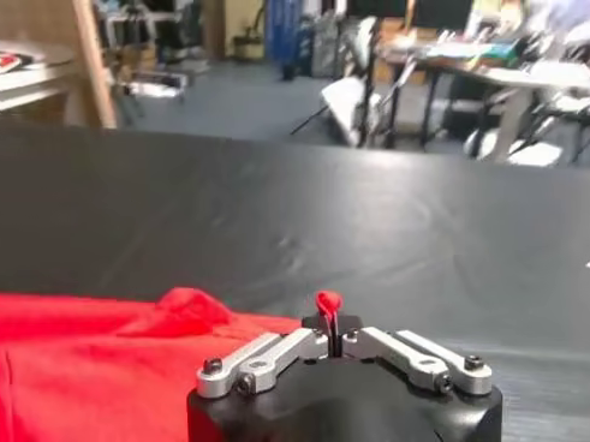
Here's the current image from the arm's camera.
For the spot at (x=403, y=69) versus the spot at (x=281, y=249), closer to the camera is the spot at (x=281, y=249).
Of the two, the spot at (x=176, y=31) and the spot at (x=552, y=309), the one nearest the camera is the spot at (x=552, y=309).
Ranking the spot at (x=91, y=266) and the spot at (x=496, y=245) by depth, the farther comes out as the spot at (x=496, y=245).
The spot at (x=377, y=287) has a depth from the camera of 26.3 centimetres.
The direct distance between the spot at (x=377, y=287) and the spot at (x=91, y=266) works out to 19.4 centimetres.
